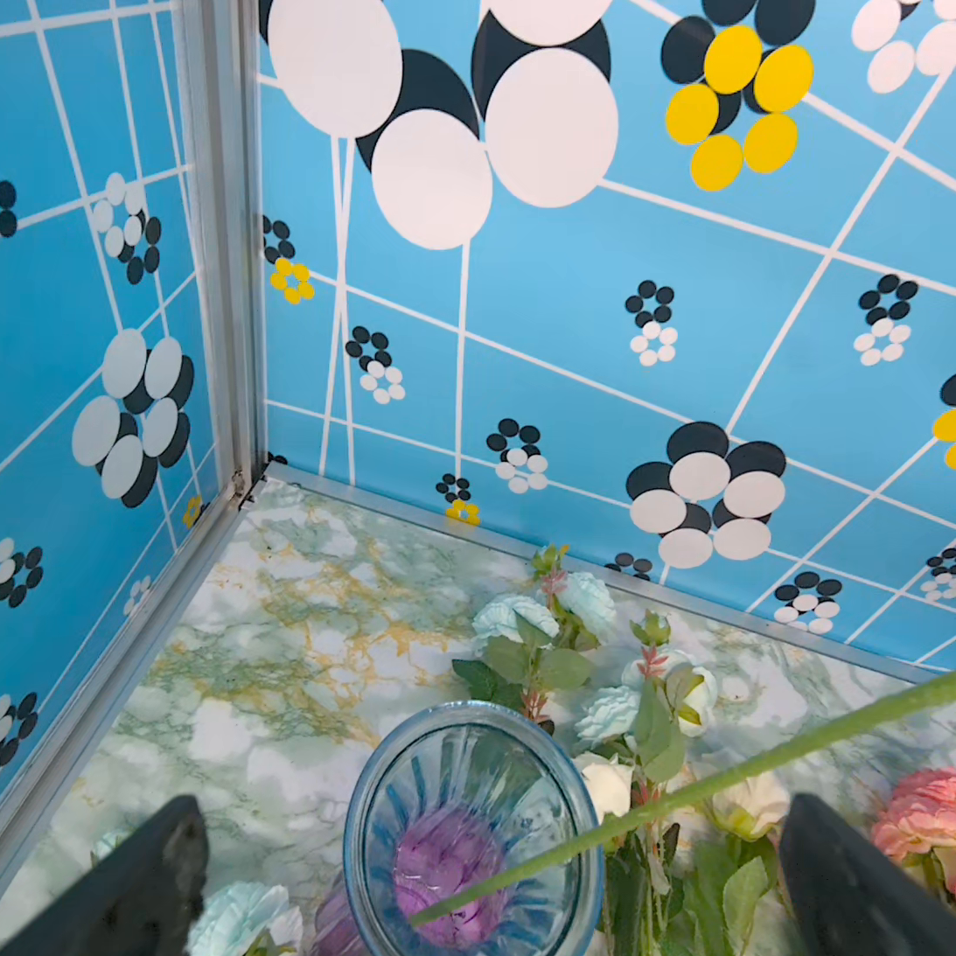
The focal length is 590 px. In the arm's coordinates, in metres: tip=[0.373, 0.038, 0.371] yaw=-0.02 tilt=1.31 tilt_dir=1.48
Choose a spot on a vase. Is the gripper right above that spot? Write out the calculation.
Vase: pixel (468, 796)
Going straight down, the gripper lands: below the image
Error right in the image ≈ 0.038 m
Error up in the image ≈ 0.075 m
Image right, in the arm's axes = (cos(yaw), sin(yaw)) = (cos(-0.02), sin(-0.02)) = (1.000, -0.020)
Image up, in the arm's axes = (-sin(yaw), cos(yaw)) = (0.020, 1.000)
Move = error right × image right + error up × image up = 0.038 × (1.000, -0.020) + 0.075 × (0.020, 1.000) = (0.040, 0.074) m
New position = tip + move = (0.373, 0.038) + (0.040, 0.074) = (0.413, 0.112) m
Length of the move = √(0.040² + 0.074²) = 0.084 m
Lined up (within 0.02 m)? 0.084 ≥ 0.02, so no
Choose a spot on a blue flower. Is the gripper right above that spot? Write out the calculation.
Blue flower: pixel (497, 617)
Going straight down, the gripper lands: below the image
Error right in the image ≈ 0.091 m
Error up in the image ≈ 0.270 m
Image right, in the arm's axes = (cos(yaw), sin(yaw)) = (cos(-0.02), sin(-0.02)) = (1.000, -0.020)
Image up, in the arm's axes = (-sin(yaw), cos(yaw)) = (0.020, 1.000)
Move = error right × image right + error up × image up = 0.091 × (1.000, -0.020) + 0.270 × (0.020, 1.000) = (0.096, 0.268) m
New position = tip + move = (0.373, 0.038) + (0.096, 0.268) = (0.469, 0.306) m
Length of the move = √(0.096² + 0.268²) = 0.285 m
Lined up (within 0.02 m)? 0.285 ≥ 0.02, so no
